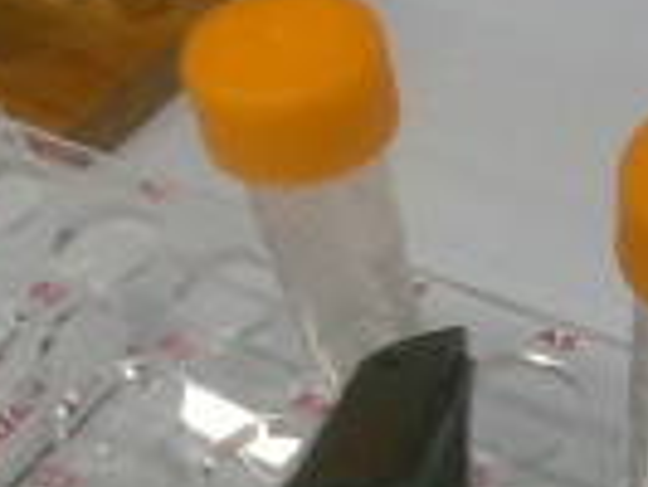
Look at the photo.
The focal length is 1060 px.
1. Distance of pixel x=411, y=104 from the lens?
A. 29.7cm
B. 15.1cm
A
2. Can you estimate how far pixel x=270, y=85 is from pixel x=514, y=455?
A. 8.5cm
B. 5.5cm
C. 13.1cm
B
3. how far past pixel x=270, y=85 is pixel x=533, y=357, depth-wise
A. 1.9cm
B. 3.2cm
B
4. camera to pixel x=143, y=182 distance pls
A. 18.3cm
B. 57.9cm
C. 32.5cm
A
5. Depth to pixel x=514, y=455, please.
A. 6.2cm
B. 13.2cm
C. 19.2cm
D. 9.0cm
B
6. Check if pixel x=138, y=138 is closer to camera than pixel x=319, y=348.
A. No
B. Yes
A
